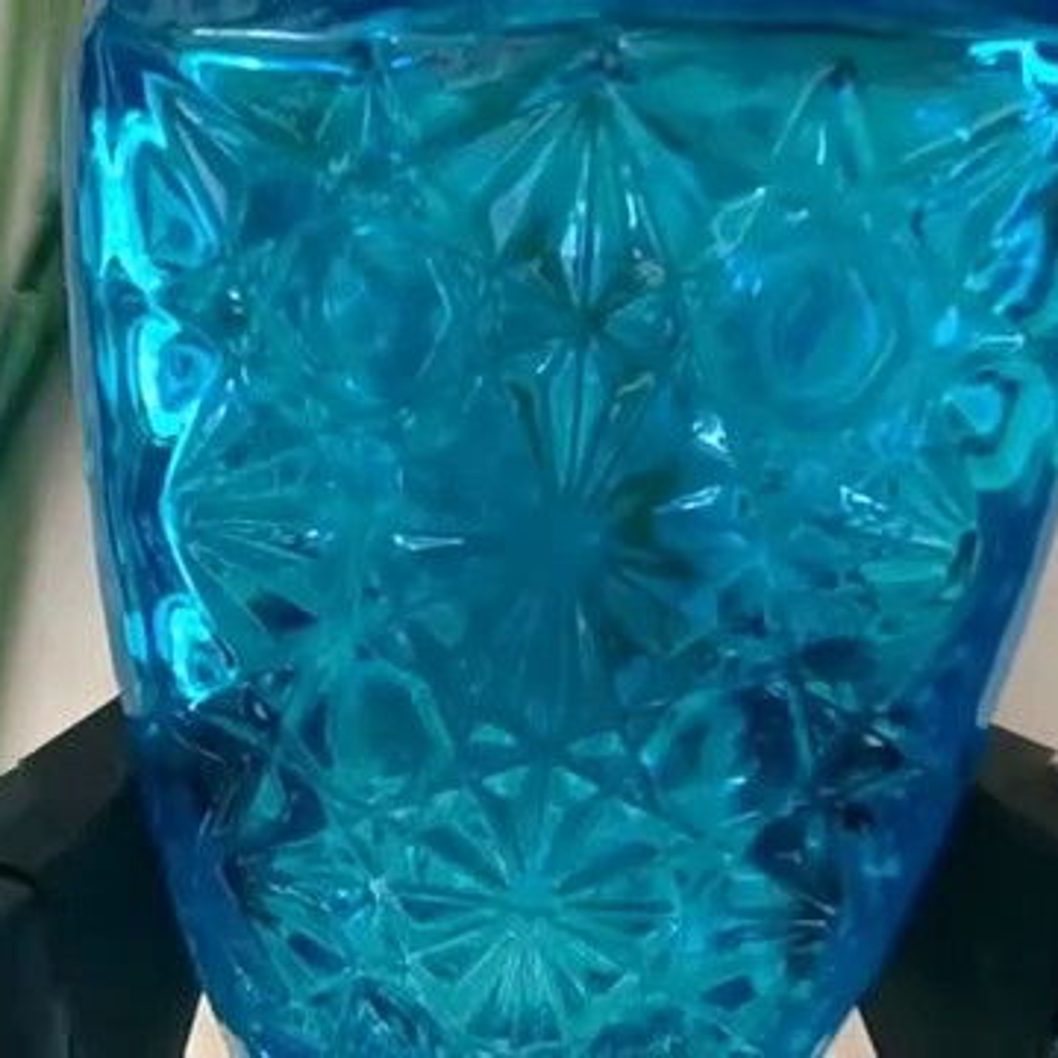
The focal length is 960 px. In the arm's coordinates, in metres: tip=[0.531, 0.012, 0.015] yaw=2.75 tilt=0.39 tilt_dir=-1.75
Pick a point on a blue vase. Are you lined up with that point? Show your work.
Blue vase: pixel (589, 442)
Spot straight below the gripper: (507, 704)
Offset right in the picture ≈ 0.006 m
Offset up in the picture ≈ 0.024 m
Picture right, in the arm's axes = (cos(yaw), sin(yaw)) = (cos(2.75), sin(2.75)) = (-0.924, 0.382)
Picture up, in the arm's axes = (-sin(yaw), cos(yaw)) = (-0.382, -0.924)
Move = offset right * picture right + offset up * picture up = 0.006 * (-0.924, 0.382) + 0.024 * (-0.382, -0.924) = (-0.015, -0.020) m
Goal = tip + move = (0.531, 0.012) + (-0.015, -0.020) = (0.516, -0.008) m
Length of the move = sqrt((-0.015)^2 + (-0.020)^2) = 0.025 m
Lined up (within 0.02 m)? 0.025 >= 0.02, so no
